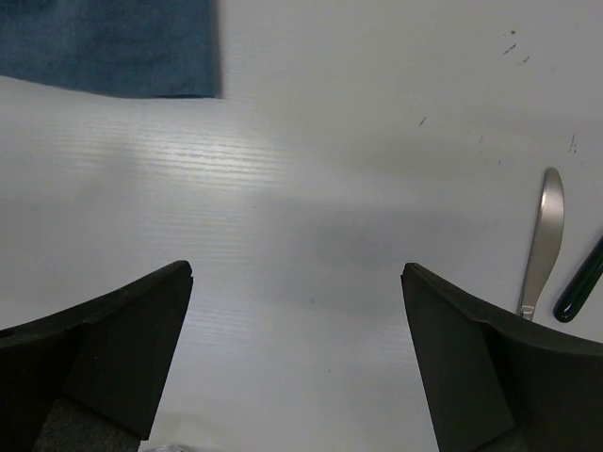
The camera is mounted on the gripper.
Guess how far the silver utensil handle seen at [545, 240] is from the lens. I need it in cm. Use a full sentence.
Looking through the camera, the silver utensil handle seen at [545, 240] is about 28.9 cm away.
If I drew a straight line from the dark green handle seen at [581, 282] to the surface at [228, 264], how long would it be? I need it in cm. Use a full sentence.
The direct distance between the dark green handle seen at [581, 282] and the surface at [228, 264] works out to 27.7 cm.
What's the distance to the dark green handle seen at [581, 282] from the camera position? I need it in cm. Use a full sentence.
The depth of the dark green handle seen at [581, 282] is 28.8 cm.
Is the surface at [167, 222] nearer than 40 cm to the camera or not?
Yep
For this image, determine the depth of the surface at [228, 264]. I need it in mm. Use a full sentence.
In this image, the depth of the surface at [228, 264] is roughly 285 mm.
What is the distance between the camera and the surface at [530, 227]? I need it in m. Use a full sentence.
In this image, the depth of the surface at [530, 227] is roughly 0.287 m.
